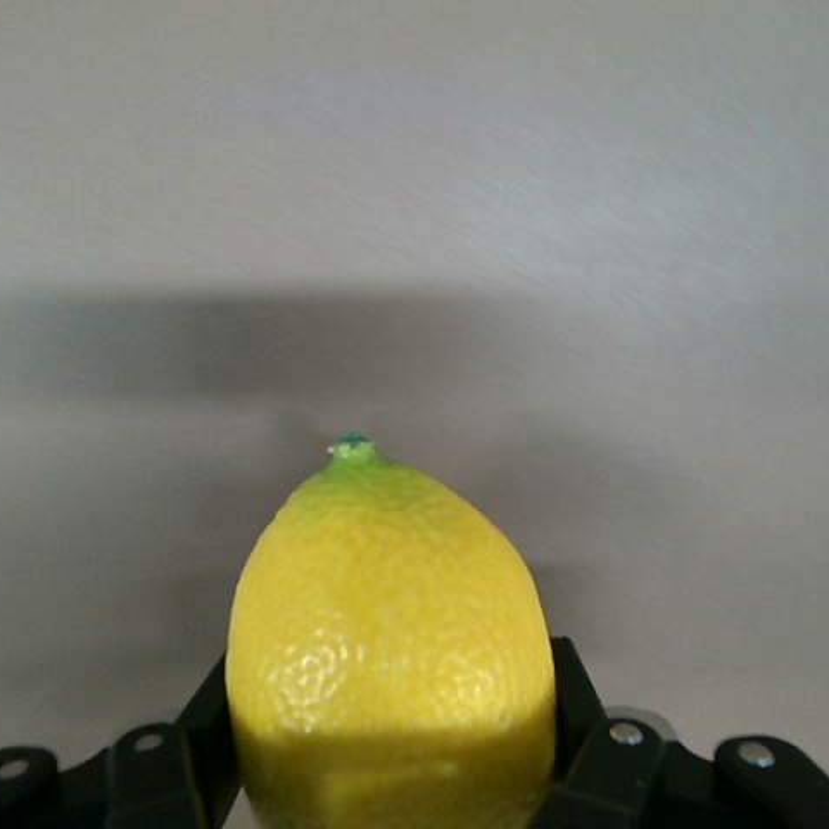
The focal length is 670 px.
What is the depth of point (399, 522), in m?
0.13
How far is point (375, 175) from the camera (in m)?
0.17
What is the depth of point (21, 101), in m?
0.16
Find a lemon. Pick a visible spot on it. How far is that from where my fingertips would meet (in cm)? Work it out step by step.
Where the fingertips would meet: pixel (404, 660), depth ≈ 16.4 cm
Lemon: pixel (392, 677), depth ≈ 11.3 cm
Ahead = object depth - fingertip depth = 11.3 - 16.4 = -5.1 cm
Right of the fingertips ≈ 0.1 cm
Down from the fingertips ≈ -1.6 cm
Distance = √(ahead² + right² + down²) = √((-5.1)² + 0.1² + (-1.6)²) = 5.3 cm
